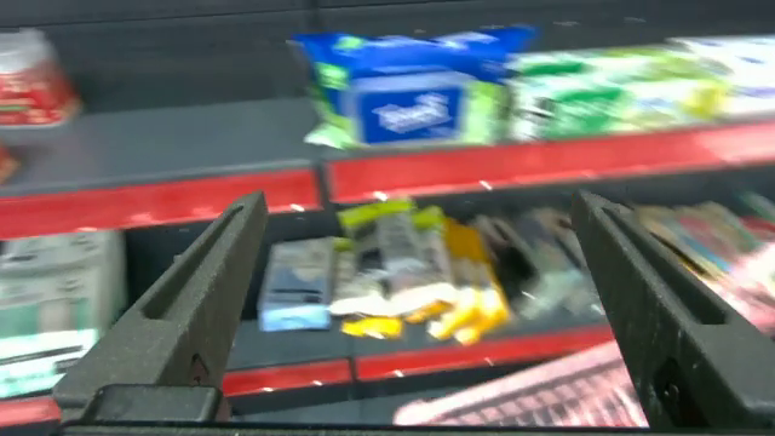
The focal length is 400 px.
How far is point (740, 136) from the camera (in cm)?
42.8
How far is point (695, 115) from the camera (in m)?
0.41
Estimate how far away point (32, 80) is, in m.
0.42
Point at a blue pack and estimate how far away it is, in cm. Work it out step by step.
Pixel: (407, 91)
Edges: (414, 38), (418, 144)
Span in pixels = √((418 − 414)² + (144 − 38)²) = 106 px
True span ≈ 9.3 cm
Distance = focal length × true span ÷ span in pixels = 400 × 9.3 ÷ 106 = 35.1 cm
